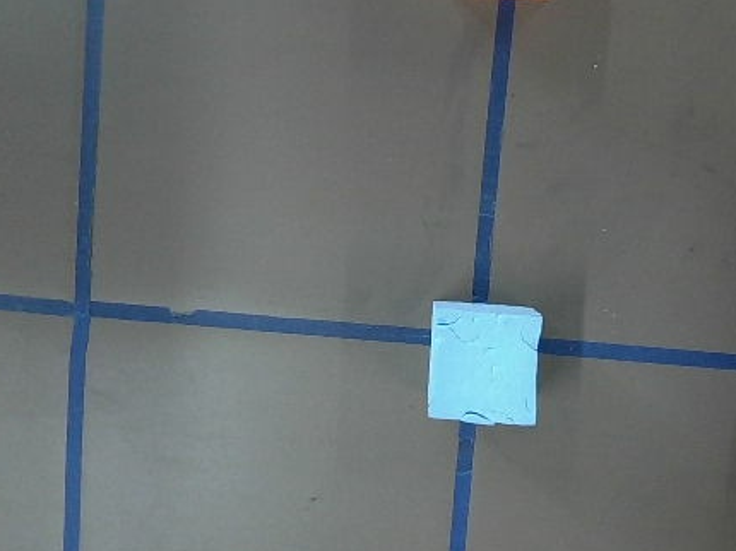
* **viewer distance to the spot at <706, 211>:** 46 centimetres.
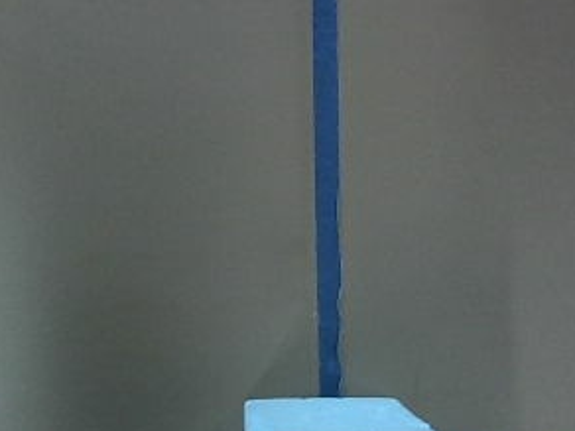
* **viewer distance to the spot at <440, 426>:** 37 centimetres.
